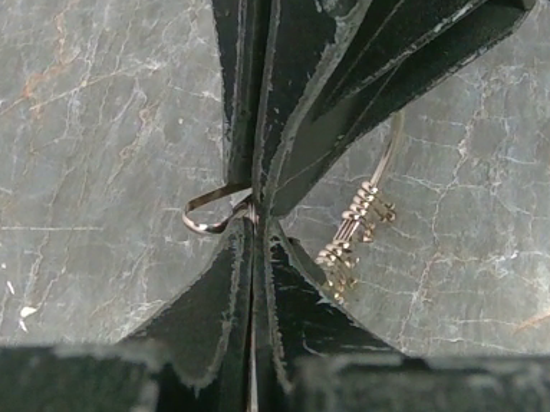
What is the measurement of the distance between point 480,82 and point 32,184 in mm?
236

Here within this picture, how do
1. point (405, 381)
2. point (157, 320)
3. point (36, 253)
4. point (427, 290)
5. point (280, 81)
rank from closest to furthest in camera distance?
point (405, 381), point (157, 320), point (280, 81), point (427, 290), point (36, 253)

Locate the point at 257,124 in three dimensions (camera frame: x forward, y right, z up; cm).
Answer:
(13.4, -0.4, 1.8)

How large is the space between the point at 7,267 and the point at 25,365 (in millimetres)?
314

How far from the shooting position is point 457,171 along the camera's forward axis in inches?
10.76

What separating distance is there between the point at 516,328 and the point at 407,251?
2.03 inches

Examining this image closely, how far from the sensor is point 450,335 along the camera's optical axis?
255 mm

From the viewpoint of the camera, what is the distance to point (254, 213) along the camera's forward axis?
14.7 centimetres

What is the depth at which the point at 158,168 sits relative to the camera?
1.035 feet

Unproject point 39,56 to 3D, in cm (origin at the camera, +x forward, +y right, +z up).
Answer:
(36.1, -14.1, 8.9)

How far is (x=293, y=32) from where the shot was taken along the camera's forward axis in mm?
106

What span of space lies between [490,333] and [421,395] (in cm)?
23.4

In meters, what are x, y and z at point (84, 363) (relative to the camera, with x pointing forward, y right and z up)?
(0.035, -0.011, -0.009)

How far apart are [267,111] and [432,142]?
0.17m

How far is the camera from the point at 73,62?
0.35 metres

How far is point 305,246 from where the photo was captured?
28.2cm

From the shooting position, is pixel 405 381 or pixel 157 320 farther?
pixel 157 320

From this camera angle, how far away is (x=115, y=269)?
12.00 inches

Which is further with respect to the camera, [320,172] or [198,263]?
[198,263]

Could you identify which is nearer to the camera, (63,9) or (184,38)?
(184,38)

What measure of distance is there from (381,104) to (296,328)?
0.262 ft

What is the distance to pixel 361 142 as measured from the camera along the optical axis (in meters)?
0.29

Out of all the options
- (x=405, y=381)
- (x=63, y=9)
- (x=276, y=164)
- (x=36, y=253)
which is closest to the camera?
(x=405, y=381)
